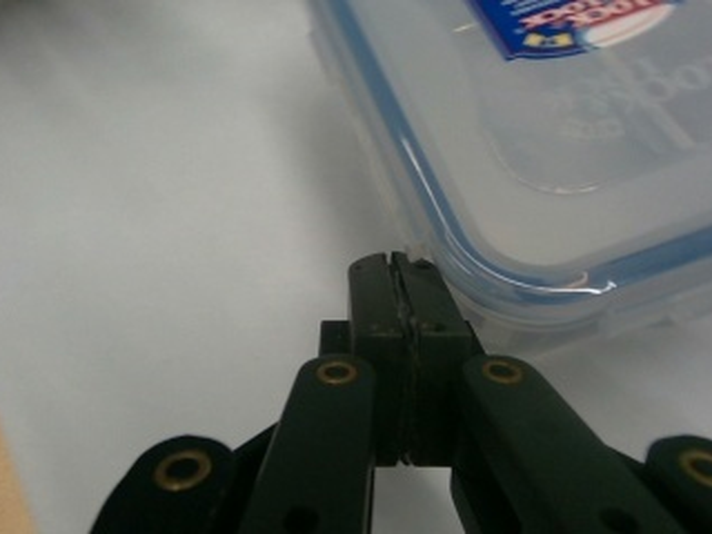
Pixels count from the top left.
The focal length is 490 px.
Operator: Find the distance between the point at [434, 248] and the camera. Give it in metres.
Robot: Approximately 0.113 metres.
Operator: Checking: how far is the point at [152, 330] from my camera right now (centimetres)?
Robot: Roughly 14.0 centimetres.
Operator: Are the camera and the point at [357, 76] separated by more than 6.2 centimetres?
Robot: yes
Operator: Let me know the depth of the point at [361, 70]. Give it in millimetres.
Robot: 147 millimetres or so.
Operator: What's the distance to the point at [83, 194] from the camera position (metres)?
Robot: Estimated at 0.165 metres.
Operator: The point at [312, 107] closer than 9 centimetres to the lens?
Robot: no
